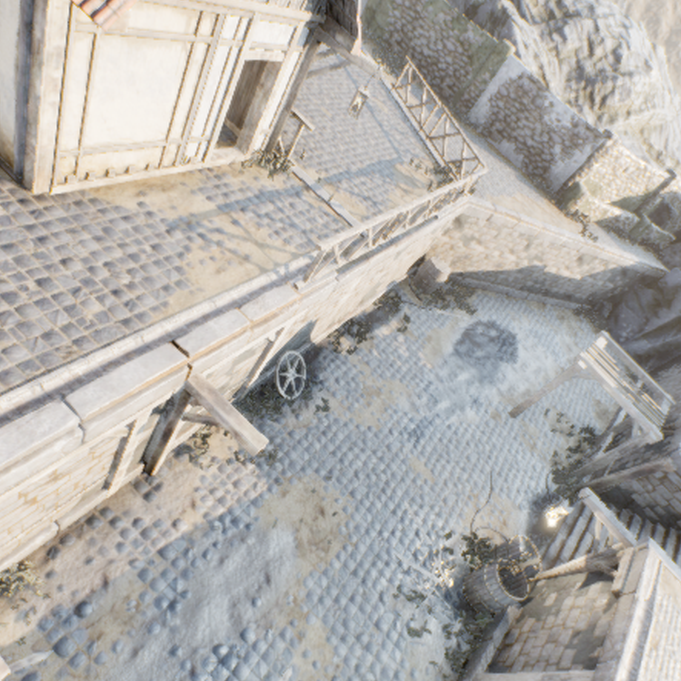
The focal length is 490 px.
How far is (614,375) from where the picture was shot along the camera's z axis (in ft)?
49.3

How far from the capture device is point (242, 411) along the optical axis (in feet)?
36.4

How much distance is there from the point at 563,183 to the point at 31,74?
22323 mm

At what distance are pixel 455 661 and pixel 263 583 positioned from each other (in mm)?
4398

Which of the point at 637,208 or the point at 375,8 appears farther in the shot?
the point at 637,208

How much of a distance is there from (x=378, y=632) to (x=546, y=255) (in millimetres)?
17361

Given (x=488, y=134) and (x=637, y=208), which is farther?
(x=637, y=208)

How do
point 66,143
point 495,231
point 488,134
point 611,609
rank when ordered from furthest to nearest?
1. point 488,134
2. point 495,231
3. point 611,609
4. point 66,143

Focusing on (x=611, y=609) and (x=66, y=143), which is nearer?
(x=66, y=143)

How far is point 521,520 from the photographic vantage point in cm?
1343

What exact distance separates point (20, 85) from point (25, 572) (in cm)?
687

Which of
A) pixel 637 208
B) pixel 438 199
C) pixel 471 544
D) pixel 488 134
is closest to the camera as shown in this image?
pixel 471 544

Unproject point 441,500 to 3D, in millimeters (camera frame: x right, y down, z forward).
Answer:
(2617, 4185, 12392)

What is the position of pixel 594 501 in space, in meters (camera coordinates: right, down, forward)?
(5.48, 3.53, 10.42)

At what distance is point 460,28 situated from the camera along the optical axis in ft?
77.2

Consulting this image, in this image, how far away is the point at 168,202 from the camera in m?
9.24

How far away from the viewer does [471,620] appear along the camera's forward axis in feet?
33.7

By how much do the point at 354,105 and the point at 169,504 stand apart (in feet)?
30.4

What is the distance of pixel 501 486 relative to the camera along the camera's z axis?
549 inches

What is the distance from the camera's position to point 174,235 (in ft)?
28.6

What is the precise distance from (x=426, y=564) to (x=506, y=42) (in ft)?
72.5

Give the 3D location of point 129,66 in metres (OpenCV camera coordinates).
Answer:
(-3.06, -3.91, 7.56)

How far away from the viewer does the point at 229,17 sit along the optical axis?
8.47 m
